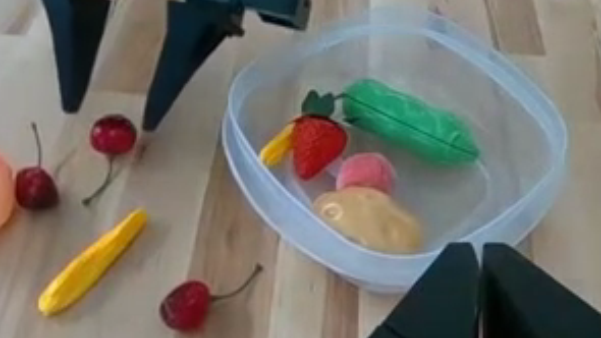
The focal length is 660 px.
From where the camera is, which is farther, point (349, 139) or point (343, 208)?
point (349, 139)

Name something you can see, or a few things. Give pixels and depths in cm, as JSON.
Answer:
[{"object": "tan potato", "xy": [353, 216], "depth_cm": 35.0}, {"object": "strawberry", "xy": [316, 145], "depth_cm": 38.7}]

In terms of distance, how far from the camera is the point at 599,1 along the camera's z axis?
1.679ft

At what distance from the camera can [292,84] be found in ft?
1.455

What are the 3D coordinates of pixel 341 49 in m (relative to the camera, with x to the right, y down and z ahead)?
(0.030, -0.083, 0.461)

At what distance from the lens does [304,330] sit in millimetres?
338

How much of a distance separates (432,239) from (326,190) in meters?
0.069

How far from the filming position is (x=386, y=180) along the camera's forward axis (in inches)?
14.68

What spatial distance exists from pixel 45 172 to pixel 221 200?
98mm

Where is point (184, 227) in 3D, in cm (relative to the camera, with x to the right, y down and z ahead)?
(-6.1, 3.2, 37.8)

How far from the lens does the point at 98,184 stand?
396mm

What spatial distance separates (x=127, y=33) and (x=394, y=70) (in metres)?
0.182

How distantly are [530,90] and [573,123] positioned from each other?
1.67 inches

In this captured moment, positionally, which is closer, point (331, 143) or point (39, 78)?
point (331, 143)

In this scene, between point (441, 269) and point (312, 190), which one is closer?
point (441, 269)

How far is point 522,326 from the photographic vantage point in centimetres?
7.3

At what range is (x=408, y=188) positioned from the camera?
39.1cm

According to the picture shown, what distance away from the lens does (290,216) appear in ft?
1.157
